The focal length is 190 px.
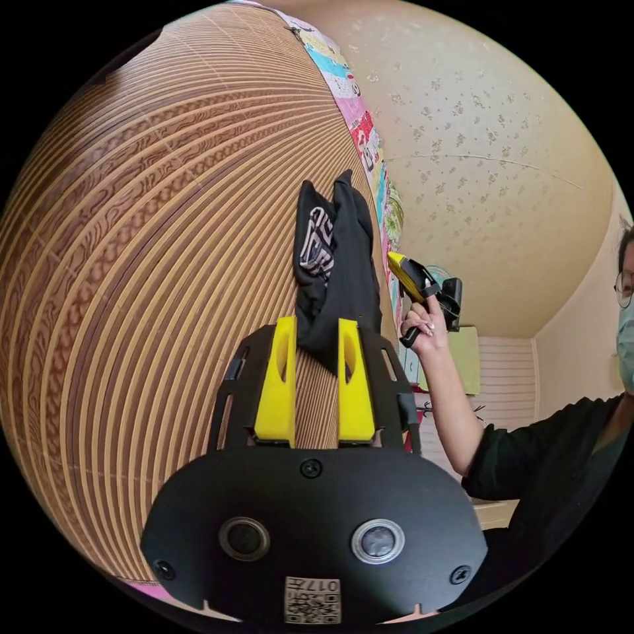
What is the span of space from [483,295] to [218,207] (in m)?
2.913

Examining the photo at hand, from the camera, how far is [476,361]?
2.272 metres

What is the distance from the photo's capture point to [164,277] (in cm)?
10.0

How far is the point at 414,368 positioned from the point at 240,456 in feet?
9.469

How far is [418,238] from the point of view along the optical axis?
163.5cm

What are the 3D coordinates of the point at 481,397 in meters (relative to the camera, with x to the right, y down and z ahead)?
(2.645, 1.187, 2.245)

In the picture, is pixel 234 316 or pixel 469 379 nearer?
pixel 234 316

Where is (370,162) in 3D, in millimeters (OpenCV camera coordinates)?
(239, -771, 674)

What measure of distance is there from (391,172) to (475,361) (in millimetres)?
2807

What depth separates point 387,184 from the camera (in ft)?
3.813

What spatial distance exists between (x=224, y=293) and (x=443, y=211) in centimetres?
190.5

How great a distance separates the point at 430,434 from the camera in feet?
7.673

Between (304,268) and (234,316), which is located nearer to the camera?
(234,316)

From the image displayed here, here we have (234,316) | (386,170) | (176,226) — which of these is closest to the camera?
(176,226)

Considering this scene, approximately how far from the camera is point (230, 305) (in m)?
0.152

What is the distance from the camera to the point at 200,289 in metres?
0.126

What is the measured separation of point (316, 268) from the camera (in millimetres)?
246

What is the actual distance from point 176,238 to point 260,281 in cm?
9.3

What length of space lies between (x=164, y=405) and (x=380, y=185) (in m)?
1.293

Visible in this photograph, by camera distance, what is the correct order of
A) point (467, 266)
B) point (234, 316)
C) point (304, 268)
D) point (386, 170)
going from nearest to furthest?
point (234, 316), point (304, 268), point (386, 170), point (467, 266)

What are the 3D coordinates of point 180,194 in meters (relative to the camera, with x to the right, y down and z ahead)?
(-0.107, -0.100, 0.098)

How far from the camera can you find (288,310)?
0.224m

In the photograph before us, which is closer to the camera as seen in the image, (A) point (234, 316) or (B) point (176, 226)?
(B) point (176, 226)
